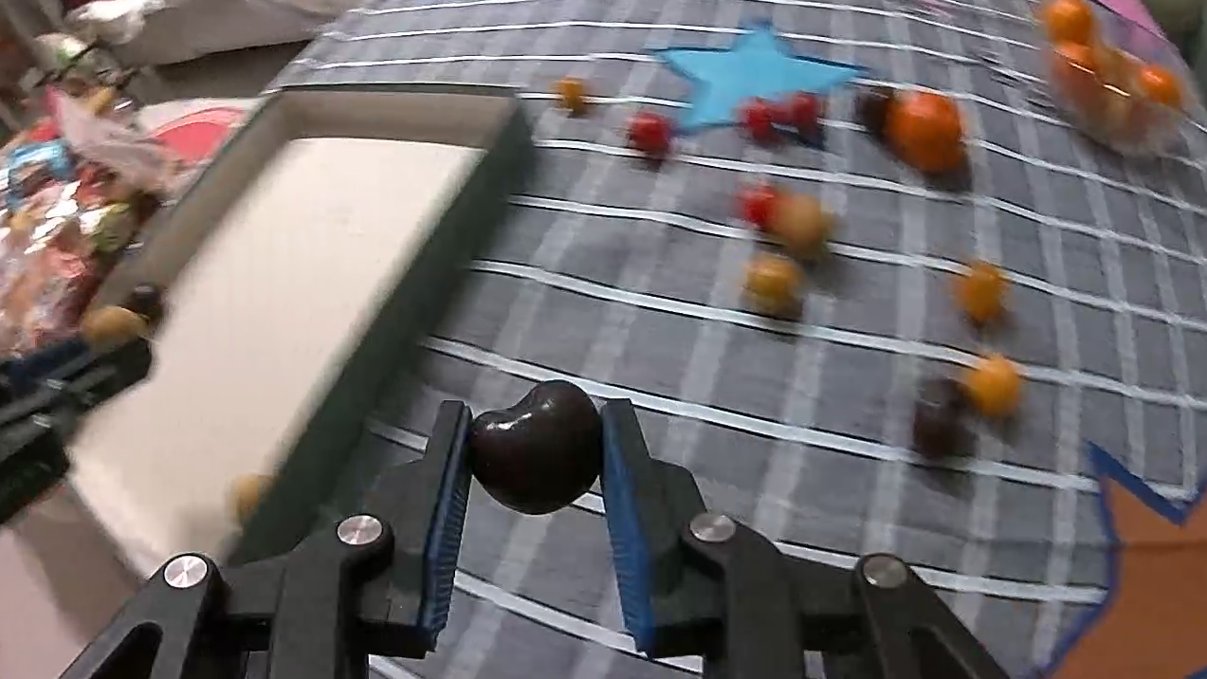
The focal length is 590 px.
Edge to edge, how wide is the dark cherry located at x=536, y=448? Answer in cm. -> 2.7 cm
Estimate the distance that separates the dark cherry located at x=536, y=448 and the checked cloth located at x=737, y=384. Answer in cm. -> 11.8 cm
